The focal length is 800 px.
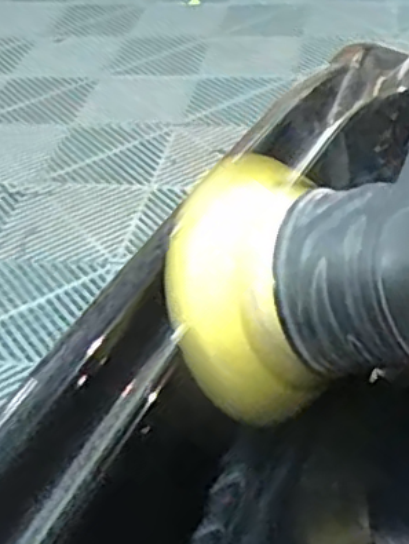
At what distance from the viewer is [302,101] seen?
0.469m

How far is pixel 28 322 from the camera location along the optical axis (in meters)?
1.027

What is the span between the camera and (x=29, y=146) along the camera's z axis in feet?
4.427

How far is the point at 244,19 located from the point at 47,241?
31.13 inches

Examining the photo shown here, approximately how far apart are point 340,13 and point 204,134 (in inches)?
22.26

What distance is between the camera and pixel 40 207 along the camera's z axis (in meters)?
1.231

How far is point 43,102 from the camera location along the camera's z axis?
1478 mm

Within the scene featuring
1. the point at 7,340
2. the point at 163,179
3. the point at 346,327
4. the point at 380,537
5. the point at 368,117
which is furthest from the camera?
the point at 163,179

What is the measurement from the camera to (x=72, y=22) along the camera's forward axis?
175.7 centimetres

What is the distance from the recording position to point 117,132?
1373 millimetres

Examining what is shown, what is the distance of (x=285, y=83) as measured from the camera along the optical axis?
150.8 centimetres

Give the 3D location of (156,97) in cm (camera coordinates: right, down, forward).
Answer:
(-8.9, -32.3, 146.3)

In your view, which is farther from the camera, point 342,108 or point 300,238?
point 342,108

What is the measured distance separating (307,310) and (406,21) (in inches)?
61.84

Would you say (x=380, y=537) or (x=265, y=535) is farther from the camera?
(x=380, y=537)

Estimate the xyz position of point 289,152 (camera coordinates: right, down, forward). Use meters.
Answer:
(0.049, -0.068, 0.449)

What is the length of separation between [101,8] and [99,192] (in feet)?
2.508

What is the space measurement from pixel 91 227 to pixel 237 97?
0.438 m

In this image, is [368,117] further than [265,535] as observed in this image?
Yes

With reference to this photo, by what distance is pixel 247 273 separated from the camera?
0.311 meters

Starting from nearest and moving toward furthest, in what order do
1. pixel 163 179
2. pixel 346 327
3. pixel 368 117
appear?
pixel 346 327 < pixel 368 117 < pixel 163 179

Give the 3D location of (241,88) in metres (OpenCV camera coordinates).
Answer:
(0.070, -0.346, 1.484)

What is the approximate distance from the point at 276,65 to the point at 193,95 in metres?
0.196
